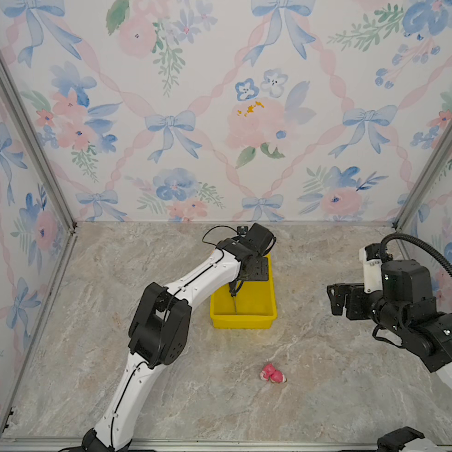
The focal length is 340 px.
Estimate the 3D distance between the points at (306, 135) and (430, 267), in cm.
56.5
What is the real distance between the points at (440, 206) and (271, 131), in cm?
56.6
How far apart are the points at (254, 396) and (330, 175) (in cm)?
71.7
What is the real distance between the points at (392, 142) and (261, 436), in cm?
88.8
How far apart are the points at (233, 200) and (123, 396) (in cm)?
74.8
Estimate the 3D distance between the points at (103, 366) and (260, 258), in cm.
50.0
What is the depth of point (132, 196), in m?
1.18
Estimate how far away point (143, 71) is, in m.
0.87
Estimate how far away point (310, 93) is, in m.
0.91
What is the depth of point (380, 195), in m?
1.17
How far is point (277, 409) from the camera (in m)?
0.84
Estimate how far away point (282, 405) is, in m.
0.85
